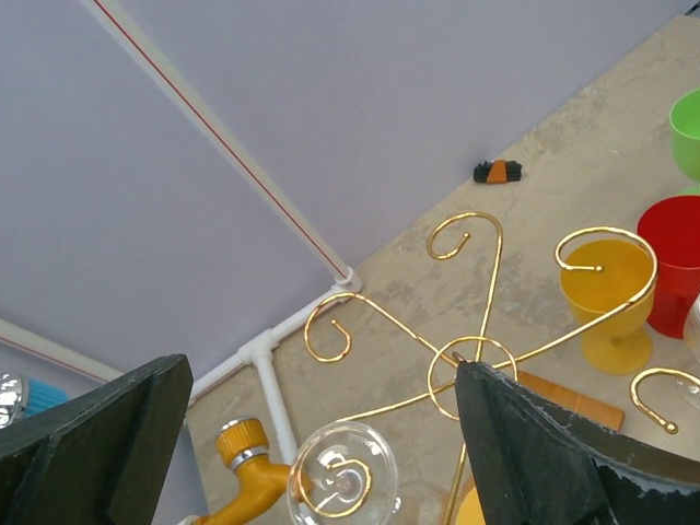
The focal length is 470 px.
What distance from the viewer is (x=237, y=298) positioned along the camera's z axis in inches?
29.43

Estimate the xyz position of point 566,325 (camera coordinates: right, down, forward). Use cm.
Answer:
(27.9, 8.2, 60.7)

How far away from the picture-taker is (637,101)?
2.455 ft

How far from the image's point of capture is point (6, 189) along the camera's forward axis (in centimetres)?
51.3

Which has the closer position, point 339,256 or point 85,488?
point 85,488

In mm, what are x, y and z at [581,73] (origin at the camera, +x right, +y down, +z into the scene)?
(389, -318, 793)

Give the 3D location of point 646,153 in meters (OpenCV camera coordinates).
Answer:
(0.436, -0.159, 0.690)

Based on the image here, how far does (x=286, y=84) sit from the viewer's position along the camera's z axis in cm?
58.9

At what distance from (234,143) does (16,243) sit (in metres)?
0.289

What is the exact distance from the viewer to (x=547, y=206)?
717mm

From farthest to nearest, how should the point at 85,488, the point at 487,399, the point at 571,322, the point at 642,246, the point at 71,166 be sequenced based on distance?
1. the point at 571,322
2. the point at 71,166
3. the point at 642,246
4. the point at 487,399
5. the point at 85,488

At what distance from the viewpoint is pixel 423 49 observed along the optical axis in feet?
2.110

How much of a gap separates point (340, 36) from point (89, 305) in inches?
19.33

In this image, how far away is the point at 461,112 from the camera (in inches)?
28.78

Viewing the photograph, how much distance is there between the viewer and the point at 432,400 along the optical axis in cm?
61.9

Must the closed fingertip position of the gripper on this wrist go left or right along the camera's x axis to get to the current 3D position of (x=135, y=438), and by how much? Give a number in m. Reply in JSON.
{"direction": "left", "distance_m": 0.040}

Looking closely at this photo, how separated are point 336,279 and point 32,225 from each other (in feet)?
1.371

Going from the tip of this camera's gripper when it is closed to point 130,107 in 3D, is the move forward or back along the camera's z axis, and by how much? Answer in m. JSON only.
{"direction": "forward", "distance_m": 0.372}

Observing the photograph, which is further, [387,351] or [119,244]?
[387,351]

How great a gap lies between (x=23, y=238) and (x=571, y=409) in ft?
2.086

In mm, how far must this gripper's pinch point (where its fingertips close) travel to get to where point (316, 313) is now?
632

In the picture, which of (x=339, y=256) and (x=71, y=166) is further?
(x=339, y=256)

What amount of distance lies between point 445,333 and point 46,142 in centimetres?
55.1

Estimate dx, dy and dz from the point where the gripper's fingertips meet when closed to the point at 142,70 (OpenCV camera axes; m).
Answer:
(-0.215, -0.233, 0.356)

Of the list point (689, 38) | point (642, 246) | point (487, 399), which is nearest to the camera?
point (487, 399)

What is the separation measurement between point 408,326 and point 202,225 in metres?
0.335

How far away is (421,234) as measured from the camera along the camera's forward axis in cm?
79.6
